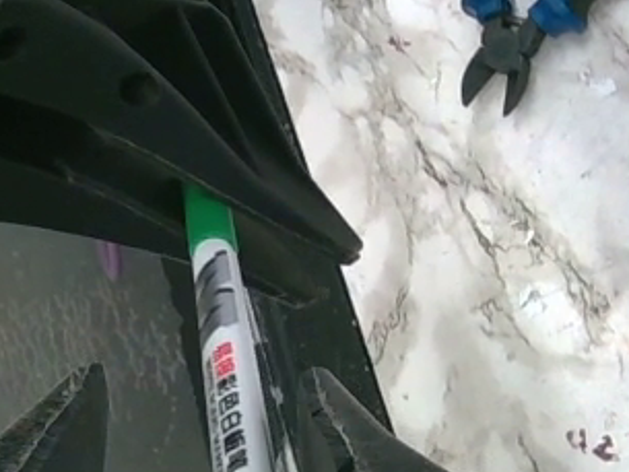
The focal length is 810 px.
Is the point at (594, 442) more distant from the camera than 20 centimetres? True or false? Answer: True.
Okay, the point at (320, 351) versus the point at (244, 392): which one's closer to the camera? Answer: The point at (244, 392).
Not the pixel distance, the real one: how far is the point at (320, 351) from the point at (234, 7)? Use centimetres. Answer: Approximately 22.7 centimetres.
